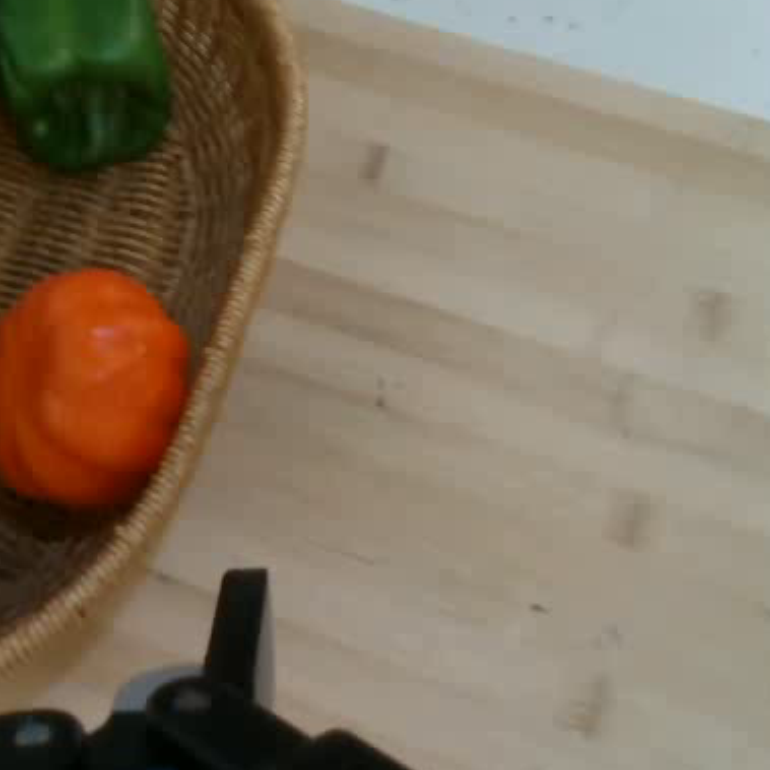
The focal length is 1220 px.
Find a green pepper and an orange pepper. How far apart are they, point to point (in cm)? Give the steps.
Green pepper: pixel (78, 43), depth ≈ 46.6 cm
Orange pepper: pixel (82, 385), depth ≈ 40.3 cm
Offset in the image plane ≈ 13.0 cm
Depth offset = 46.6 − 40.3 = 6.3 cm
Total distance = √(offset in the image plane² + depth offset²) = √(13.0² + 6.3²) = 14.4 cm
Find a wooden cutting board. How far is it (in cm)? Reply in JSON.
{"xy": [571, 411], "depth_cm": 48.7}
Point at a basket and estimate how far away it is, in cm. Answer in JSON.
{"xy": [269, 165], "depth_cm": 46.0}
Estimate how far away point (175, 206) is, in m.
0.513
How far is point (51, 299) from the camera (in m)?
0.419
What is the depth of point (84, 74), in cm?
46.9
